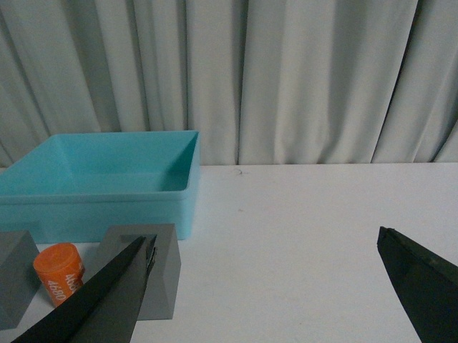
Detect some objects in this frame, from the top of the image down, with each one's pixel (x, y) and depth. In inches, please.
1. orange pill bottle: [59, 267], 12.9 in
2. gray rectangular block: [19, 282], 14.2 in
3. gray rectangular block: [160, 294], 12.9 in

